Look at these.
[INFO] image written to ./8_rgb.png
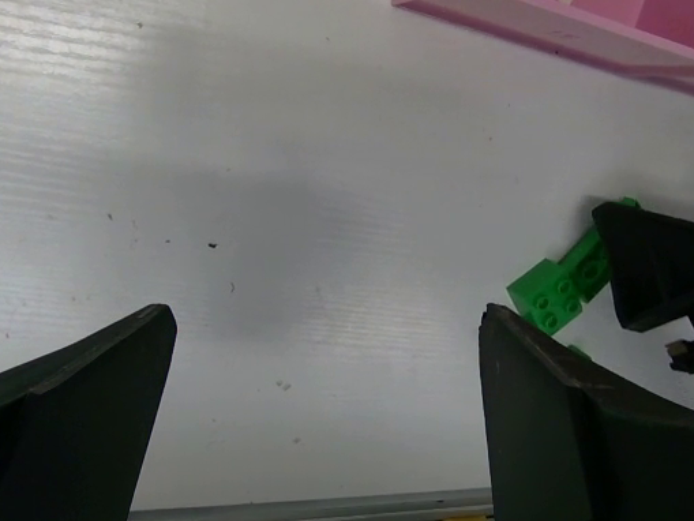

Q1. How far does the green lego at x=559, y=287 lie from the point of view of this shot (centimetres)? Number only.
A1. 32.4

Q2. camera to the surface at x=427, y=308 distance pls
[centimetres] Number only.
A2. 32.0

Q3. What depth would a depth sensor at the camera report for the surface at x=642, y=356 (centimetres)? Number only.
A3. 39.5

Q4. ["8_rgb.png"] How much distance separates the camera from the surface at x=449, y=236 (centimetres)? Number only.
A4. 30.9

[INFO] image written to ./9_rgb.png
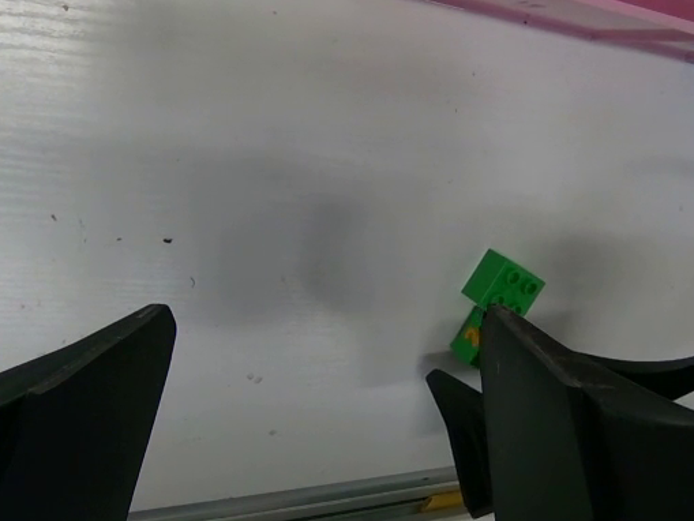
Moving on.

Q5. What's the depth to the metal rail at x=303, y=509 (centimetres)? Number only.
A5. 34.7

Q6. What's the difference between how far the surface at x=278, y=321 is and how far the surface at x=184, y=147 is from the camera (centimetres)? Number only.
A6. 4.9

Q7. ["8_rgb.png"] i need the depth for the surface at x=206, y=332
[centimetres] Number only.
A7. 28.0

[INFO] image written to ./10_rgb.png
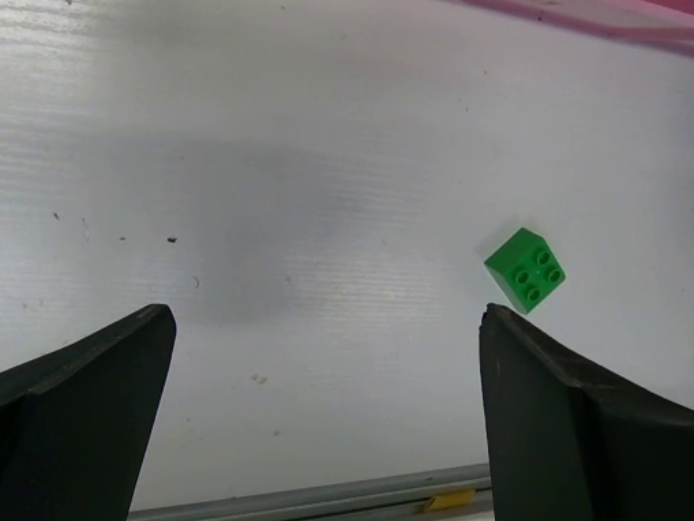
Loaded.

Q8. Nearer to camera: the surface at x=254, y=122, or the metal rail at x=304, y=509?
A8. surface at x=254, y=122

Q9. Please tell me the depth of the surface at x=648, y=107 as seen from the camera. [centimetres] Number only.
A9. 31.8

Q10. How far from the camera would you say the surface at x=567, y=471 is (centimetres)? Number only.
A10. 8.3

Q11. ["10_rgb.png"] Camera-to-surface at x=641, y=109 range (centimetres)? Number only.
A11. 31.6

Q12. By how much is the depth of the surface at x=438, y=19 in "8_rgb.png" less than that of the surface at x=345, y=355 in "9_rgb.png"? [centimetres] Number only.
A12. 4.5

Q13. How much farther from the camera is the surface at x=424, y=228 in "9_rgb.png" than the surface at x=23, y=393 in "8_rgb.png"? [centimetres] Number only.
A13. 21.6

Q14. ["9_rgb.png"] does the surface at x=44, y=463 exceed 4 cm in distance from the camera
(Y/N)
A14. Y

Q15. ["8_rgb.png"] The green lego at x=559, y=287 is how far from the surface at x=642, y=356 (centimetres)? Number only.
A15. 12.6

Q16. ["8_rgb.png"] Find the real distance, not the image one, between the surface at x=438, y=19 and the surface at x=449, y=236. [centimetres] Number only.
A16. 11.5

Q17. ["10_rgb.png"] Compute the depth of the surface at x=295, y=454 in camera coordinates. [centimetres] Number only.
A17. 32.2

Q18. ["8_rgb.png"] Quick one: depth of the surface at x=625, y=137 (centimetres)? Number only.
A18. 32.7

